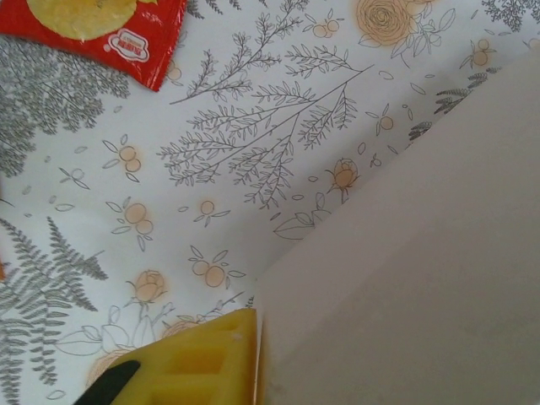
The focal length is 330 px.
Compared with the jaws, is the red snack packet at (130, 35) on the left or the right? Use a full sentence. From the hand's current position, the red snack packet at (130, 35) is to the left.
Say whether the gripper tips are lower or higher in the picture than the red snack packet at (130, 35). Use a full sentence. In the picture, the gripper tips appear lower than the red snack packet at (130, 35).
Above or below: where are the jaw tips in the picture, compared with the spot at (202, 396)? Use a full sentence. The jaw tips appear above the spot at (202, 396) in the picture.
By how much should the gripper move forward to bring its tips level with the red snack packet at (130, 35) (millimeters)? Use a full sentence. For the fingertips to be even with the red snack packet at (130, 35), the arm must advance 147 mm.
